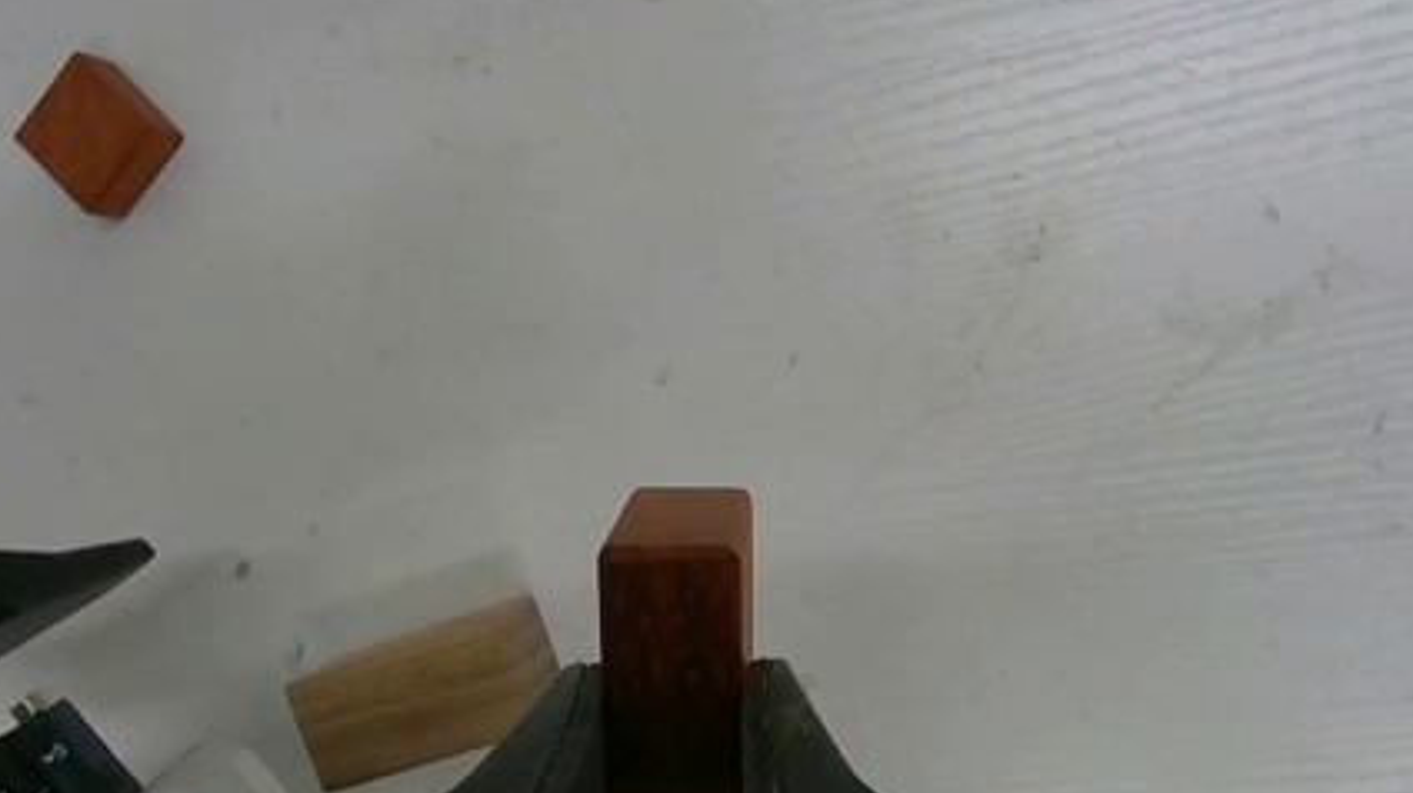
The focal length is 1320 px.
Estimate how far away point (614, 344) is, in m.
0.33
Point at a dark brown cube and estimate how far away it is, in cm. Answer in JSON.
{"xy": [101, 141], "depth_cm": 33.3}
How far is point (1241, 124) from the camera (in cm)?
29.1
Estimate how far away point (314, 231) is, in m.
0.34
